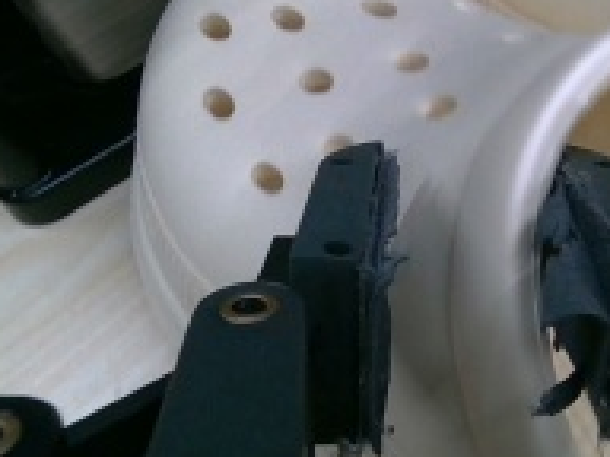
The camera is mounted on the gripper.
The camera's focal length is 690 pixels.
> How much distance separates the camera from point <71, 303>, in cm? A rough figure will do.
The camera is 21 cm from point <71, 303>.
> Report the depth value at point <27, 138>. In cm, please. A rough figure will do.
It's roughly 20 cm from the lens.
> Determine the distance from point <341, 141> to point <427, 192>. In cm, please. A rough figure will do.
roughly 3 cm
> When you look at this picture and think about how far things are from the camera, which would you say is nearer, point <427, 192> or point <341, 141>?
Point <427, 192> is closest.
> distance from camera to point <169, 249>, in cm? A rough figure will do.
Looks like 15 cm.
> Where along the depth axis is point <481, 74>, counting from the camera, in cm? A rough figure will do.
Point <481, 74> sits about 11 cm away.
